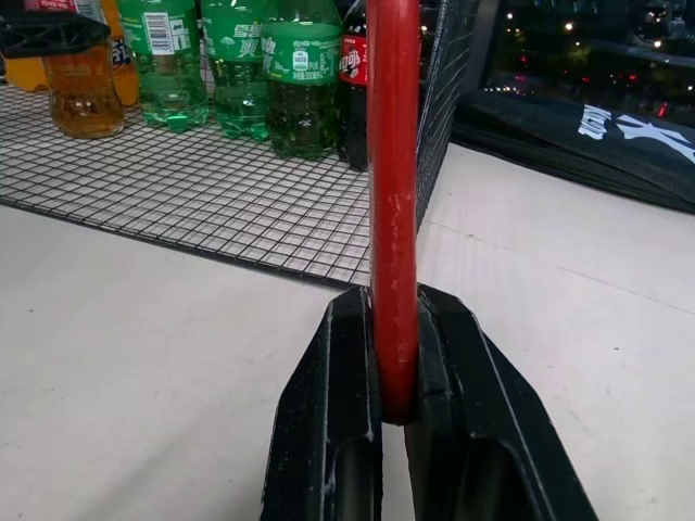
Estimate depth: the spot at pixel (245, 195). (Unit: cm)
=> The spot at pixel (245, 195) sits about 29.9 centimeters away.
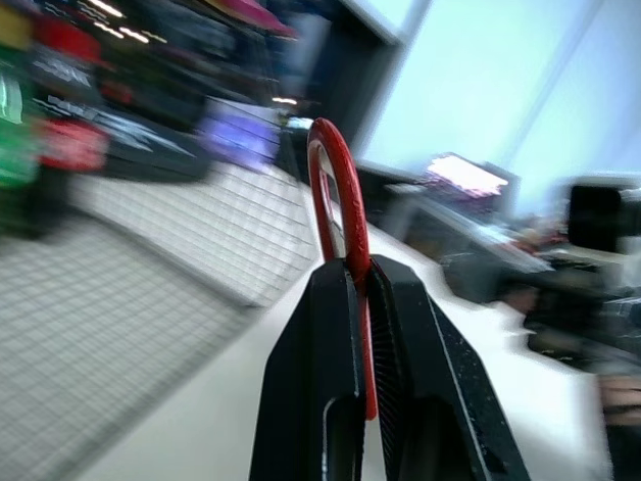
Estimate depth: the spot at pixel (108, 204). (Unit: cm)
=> The spot at pixel (108, 204) sits about 40.7 centimeters away.
